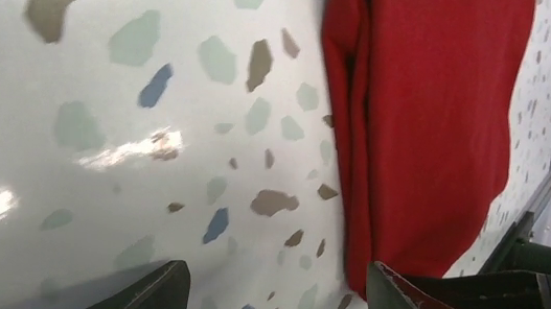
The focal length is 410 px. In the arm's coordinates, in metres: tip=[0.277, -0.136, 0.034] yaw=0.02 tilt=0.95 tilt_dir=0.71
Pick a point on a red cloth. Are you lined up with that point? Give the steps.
Red cloth: pixel (425, 33)
Going straight down, the gripper lands at: (224, 245)
Gap right in the picture ≈ 0.113 m
Gap up in the picture ≈ 0.089 m
Picture right, in the arm's axes = (cos(yaw), sin(yaw)) = (cos(0.02), sin(0.02)) = (1.000, 0.020)
Picture up, in the arm's axes = (-sin(yaw), cos(yaw)) = (-0.020, 1.000)
Move = gap right * picture right + gap up * picture up = 0.113 * (1.000, 0.020) + 0.089 * (-0.020, 1.000) = (0.111, 0.091) m
Target = tip + move = (0.277, -0.136) + (0.111, 0.091) = (0.388, -0.045) m
Length of the move = sqrt(0.111^2 + 0.091^2) = 0.144 m
Lined up (within 0.02 m)? 0.144 >= 0.02, so no
